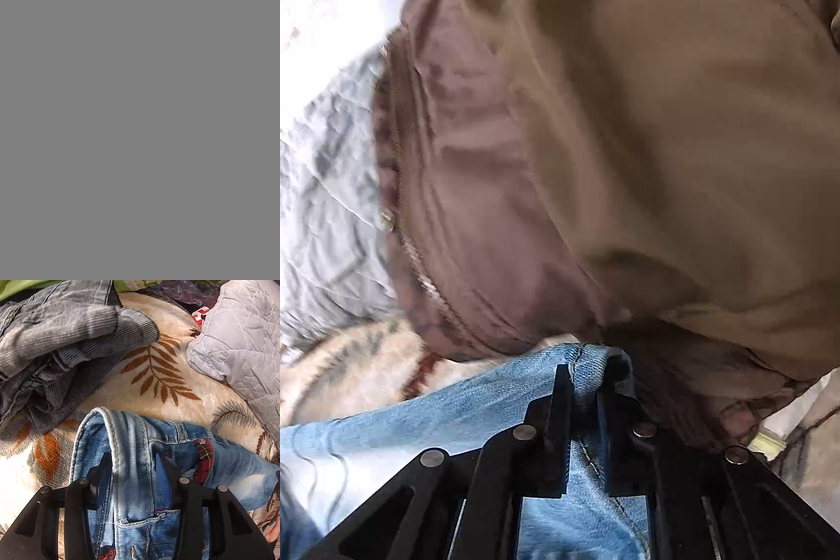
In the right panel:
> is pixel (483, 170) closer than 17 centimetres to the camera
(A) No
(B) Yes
(B) Yes
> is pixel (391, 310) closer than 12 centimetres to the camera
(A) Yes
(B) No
(B) No
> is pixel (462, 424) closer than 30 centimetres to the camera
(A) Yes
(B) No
(A) Yes
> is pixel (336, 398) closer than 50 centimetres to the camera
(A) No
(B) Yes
(B) Yes
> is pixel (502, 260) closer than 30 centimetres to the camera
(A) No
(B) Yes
(B) Yes
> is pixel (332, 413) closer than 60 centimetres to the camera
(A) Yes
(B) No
(A) Yes
